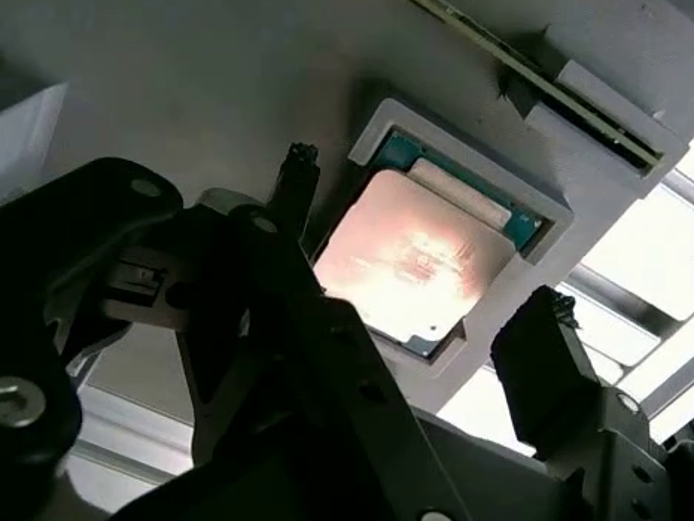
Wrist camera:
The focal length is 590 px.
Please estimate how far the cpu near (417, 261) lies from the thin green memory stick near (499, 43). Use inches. 2.2 inches
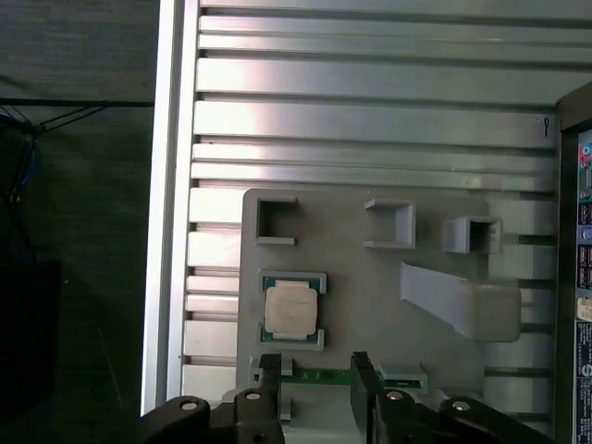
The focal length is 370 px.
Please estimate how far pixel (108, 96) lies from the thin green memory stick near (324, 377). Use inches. 48.4 inches
